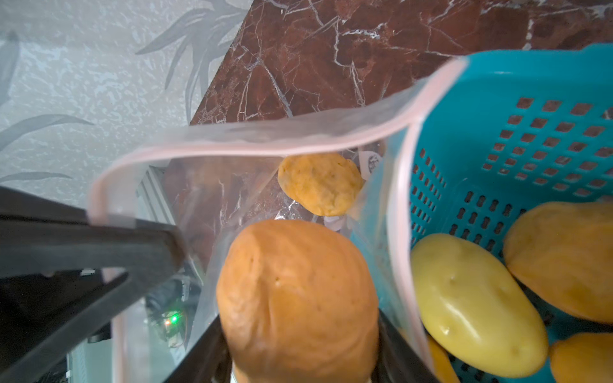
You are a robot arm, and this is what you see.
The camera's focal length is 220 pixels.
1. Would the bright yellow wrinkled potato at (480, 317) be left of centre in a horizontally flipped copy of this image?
Yes.
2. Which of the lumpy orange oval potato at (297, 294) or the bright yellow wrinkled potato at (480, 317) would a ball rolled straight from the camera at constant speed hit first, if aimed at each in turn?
The lumpy orange oval potato.
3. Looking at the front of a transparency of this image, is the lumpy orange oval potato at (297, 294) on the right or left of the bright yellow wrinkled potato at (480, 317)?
Left.
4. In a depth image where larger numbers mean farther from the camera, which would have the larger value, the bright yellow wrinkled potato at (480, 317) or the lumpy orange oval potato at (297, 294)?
The bright yellow wrinkled potato.
